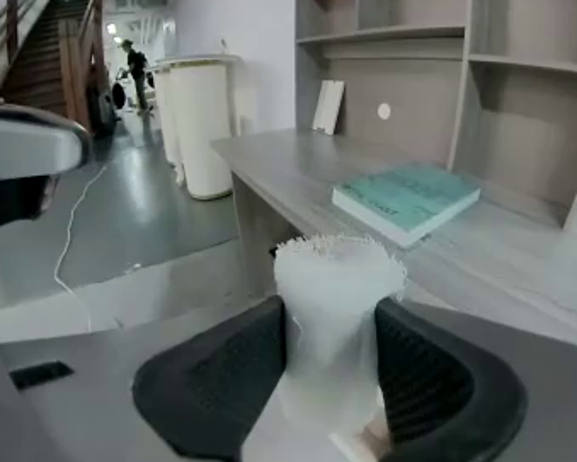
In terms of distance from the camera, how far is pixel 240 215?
966 mm

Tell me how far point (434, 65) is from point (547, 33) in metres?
0.28

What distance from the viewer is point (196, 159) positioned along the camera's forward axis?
1.31 m

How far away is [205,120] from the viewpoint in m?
1.21

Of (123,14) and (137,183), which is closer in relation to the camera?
(137,183)

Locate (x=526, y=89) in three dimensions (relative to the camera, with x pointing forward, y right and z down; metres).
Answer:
(0.341, 0.495, -0.273)

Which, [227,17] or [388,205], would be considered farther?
[227,17]

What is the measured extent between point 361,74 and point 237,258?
2.921 ft

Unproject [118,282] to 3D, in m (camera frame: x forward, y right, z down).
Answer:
(0.926, -0.641, 0.212)

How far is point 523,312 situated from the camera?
0.22m

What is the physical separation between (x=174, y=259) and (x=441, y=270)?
3.126 feet

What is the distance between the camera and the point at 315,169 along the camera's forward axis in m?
0.60

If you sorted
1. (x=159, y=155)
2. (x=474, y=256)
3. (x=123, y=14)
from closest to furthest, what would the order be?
(x=474, y=256) < (x=159, y=155) < (x=123, y=14)

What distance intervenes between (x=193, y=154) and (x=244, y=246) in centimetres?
61.5

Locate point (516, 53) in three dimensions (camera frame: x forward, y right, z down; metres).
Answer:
(0.323, 0.475, -0.351)

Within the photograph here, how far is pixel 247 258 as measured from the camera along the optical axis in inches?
42.79

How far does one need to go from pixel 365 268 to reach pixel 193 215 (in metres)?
1.28

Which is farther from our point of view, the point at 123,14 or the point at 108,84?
the point at 123,14

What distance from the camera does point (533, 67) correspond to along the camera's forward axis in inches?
10.43

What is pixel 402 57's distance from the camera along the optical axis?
55.6 cm

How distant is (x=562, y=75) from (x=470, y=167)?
0.29 m

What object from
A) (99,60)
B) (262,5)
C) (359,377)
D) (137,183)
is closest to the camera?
(359,377)

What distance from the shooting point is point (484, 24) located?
0.32 meters
